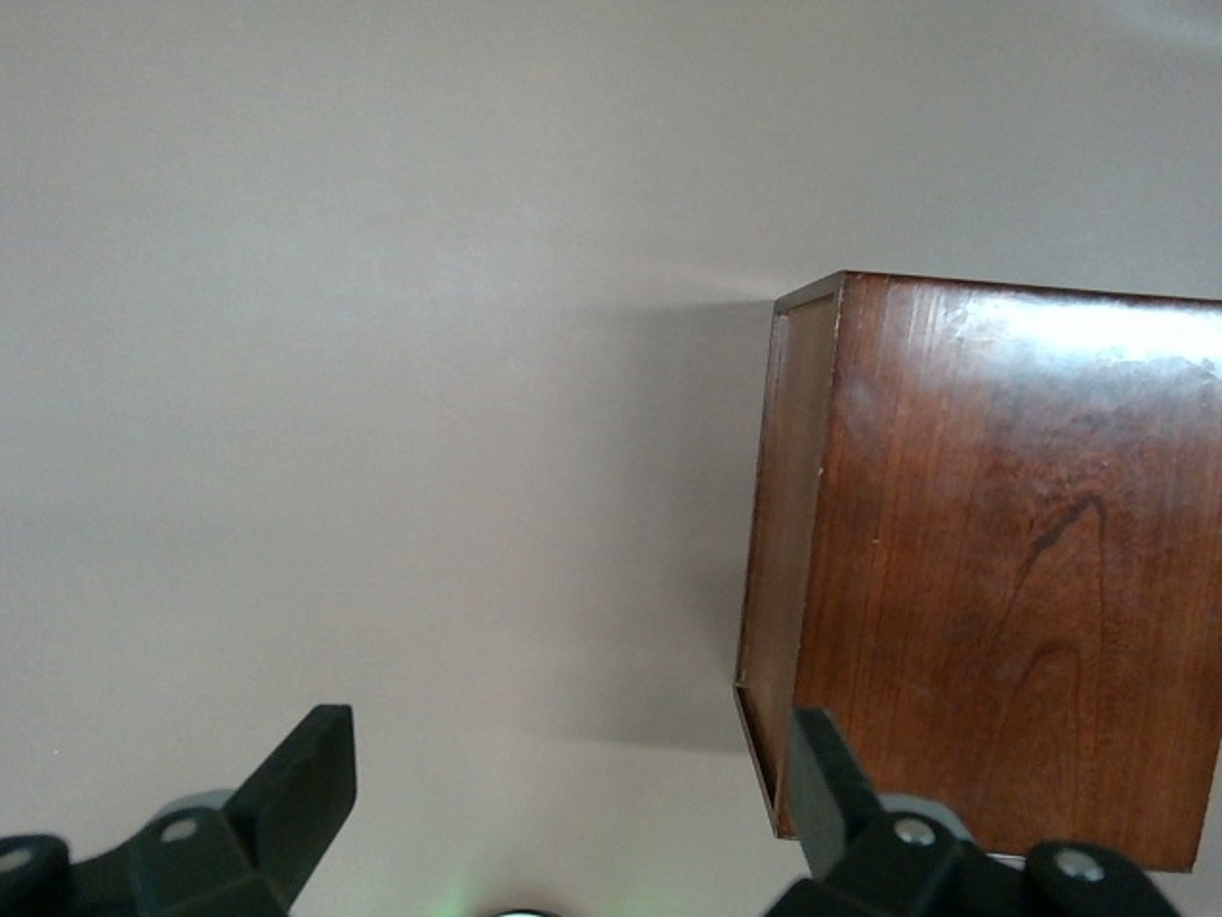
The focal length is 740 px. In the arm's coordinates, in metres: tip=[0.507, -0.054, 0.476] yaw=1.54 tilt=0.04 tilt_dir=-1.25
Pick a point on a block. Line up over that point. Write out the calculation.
Block: at (986, 562)
Going straight down, the gripper lands at: (625, 482)
Gap right in the image ≈ 0.216 m
Gap up in the image ≈ -0.025 m
Image right, in the arm's axes = (cos(yaw), sin(yaw)) = (cos(1.54), sin(1.54)) = (0.031, 1.000)
Image up, in the arm's axes = (-sin(yaw), cos(yaw)) = (-1.000, 0.031)
Move = gap right * image right + gap up * image up = 0.216 * (0.031, 1.000) + (-0.025) * (-1.000, 0.031) = (0.032, 0.215) m
Goal = tip + move = (0.507, -0.054) + (0.032, 0.215) = (0.539, 0.161) m
Distance to move = sqrt(0.032^2 + 0.215^2) = 0.217 m
Lined up before moving (within 0.02 m)? 0.217 >= 0.02, so no
